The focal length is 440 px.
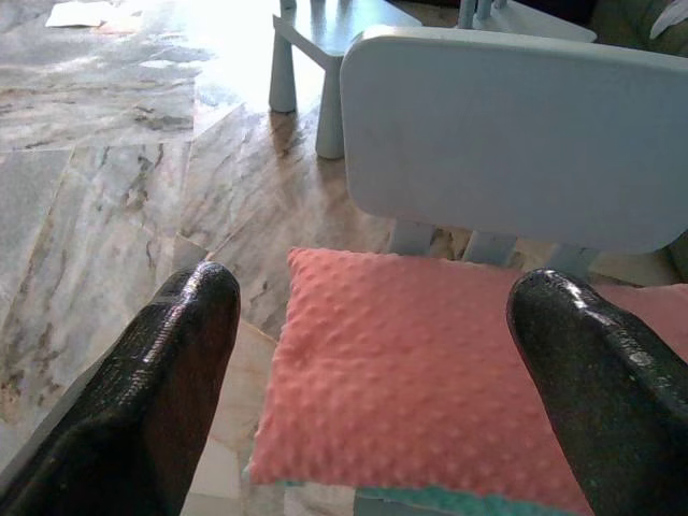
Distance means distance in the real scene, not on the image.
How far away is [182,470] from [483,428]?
0.325m

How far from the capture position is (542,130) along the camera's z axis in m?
0.374

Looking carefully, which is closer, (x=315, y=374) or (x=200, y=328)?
(x=200, y=328)

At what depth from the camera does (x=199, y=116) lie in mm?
1306

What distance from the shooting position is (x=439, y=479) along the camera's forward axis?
349 millimetres

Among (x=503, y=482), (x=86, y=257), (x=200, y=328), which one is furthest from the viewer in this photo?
(x=86, y=257)

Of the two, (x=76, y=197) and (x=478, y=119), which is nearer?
(x=478, y=119)

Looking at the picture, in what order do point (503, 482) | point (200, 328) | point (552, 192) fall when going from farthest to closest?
1. point (552, 192)
2. point (503, 482)
3. point (200, 328)

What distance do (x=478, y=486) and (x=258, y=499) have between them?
0.512 metres

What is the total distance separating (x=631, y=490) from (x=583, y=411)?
0.014m

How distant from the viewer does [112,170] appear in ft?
3.813

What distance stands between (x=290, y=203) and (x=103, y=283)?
0.465 m

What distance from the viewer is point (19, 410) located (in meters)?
0.804

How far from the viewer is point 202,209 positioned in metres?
1.096

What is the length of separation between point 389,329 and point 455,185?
6.10 inches

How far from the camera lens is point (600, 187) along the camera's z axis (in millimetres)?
405

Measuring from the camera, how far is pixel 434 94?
365mm

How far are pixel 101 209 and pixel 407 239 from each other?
2.954ft

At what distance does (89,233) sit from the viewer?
103.7cm

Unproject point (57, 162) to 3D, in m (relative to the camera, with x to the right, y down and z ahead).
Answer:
(-0.774, -0.256, 1.171)

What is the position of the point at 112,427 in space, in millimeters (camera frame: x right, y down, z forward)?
(-32, 23, 59)

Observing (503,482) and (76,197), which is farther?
(76,197)

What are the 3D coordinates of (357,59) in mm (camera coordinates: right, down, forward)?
(10, -163, 358)
